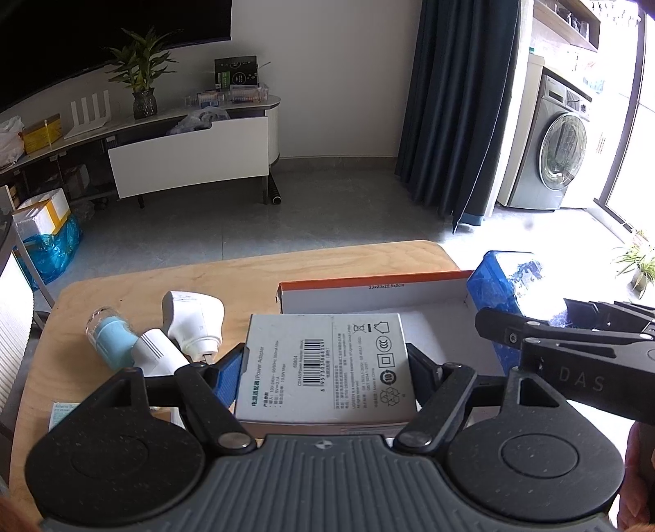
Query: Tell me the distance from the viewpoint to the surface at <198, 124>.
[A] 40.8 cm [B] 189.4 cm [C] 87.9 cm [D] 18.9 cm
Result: C
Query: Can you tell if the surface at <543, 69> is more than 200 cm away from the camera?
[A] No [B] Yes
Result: A
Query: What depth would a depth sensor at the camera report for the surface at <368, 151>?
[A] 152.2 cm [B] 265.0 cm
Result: A
